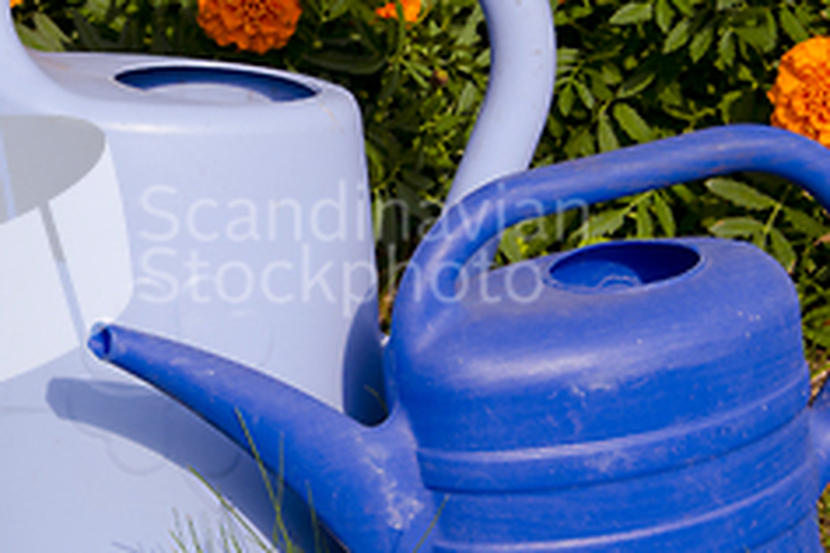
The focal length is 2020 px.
Measured end to end, the blue plastic spout at pixel (306, 456) is approximately 6.2 inches.
